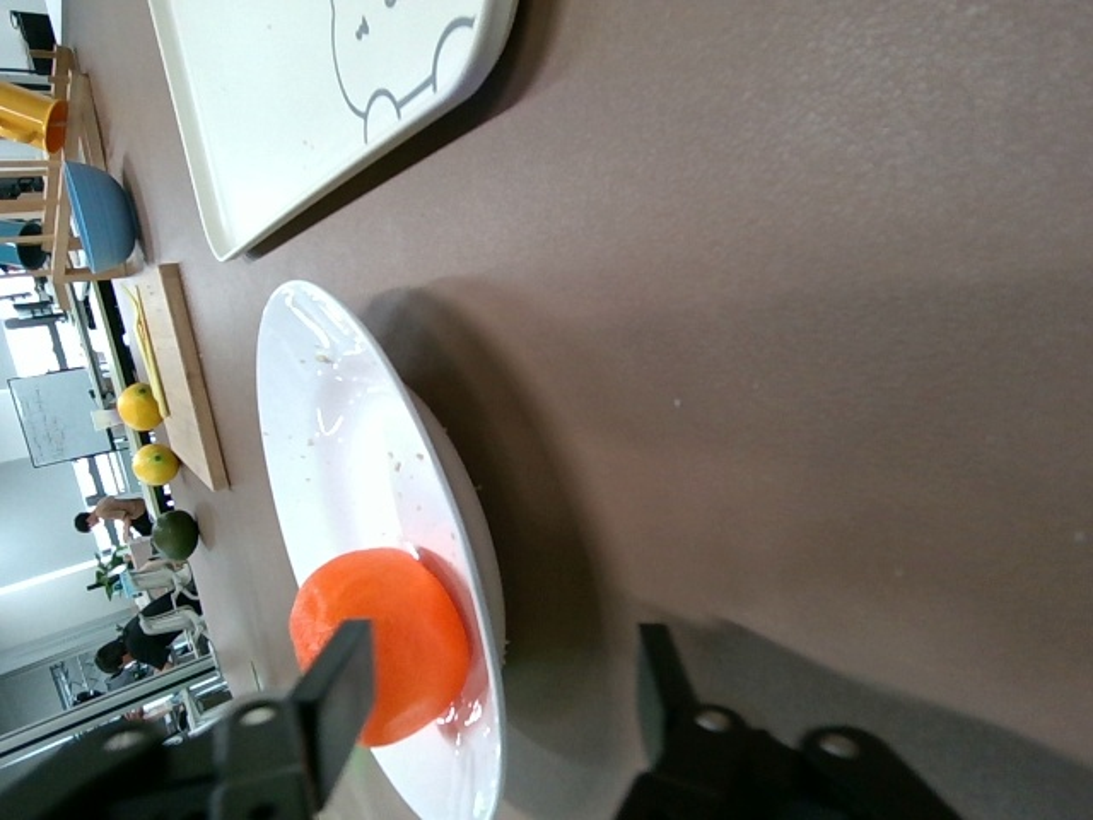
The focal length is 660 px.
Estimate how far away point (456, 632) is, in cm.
25.5
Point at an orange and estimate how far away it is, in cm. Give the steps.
Location: (381, 585)
Opposite edges: (324, 566), (442, 715)
Apparent size = sqrt((442 - 324)^2 + (715 - 566)^2) = 190 px
True size: about 7.4 cm
Distance from the camera = focal length * true size / apparent size = 660 * 7.4 / 190 = 25.7 cm
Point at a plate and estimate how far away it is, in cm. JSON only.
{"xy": [366, 470], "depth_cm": 31.8}
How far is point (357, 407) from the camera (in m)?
0.301
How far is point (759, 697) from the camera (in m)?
0.156
